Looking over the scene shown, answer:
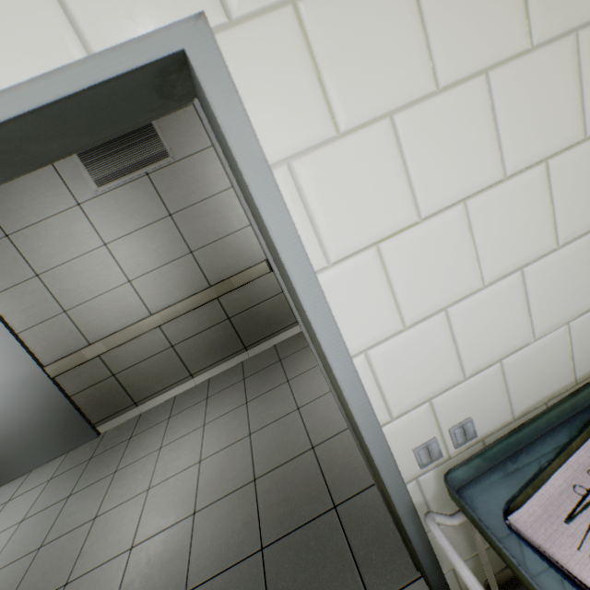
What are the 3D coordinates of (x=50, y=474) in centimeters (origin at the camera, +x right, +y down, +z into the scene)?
(-295, 216, 356)

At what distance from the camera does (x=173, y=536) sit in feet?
6.90

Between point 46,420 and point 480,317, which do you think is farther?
point 46,420

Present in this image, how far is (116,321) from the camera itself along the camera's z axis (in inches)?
144

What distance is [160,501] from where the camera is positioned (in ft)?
8.02

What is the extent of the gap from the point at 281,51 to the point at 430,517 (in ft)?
3.82

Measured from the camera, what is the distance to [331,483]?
1973mm

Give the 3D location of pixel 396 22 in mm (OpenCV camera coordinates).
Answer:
(207, -555, 601)

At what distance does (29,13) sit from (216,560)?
98.7 inches

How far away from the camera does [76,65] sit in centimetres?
50

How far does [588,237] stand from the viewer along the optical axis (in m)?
0.85

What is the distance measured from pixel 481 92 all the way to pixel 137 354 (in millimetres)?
4176

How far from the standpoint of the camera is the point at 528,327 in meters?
0.88

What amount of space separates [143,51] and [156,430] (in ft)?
12.5

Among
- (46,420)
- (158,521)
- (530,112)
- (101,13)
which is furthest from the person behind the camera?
(46,420)

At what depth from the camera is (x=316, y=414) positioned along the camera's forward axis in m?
2.60

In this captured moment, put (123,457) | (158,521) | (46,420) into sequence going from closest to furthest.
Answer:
(158,521)
(123,457)
(46,420)

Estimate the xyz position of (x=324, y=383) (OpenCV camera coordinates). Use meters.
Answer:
(0.30, 0.88, 2.95)

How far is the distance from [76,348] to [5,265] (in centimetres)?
118

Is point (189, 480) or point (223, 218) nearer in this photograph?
point (189, 480)

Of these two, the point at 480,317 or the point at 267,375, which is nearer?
the point at 480,317

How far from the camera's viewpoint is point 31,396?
3.58 m

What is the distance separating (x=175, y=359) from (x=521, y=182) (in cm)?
402
